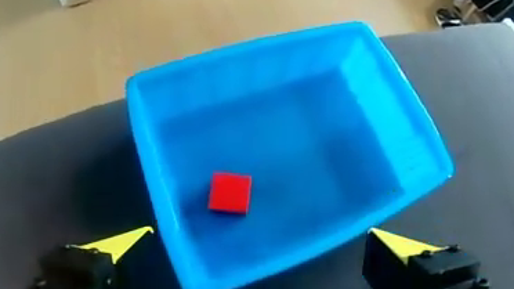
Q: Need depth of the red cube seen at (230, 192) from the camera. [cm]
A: 21.5 cm
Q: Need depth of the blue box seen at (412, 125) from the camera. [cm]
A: 23.4 cm
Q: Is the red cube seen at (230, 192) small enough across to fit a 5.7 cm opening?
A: yes
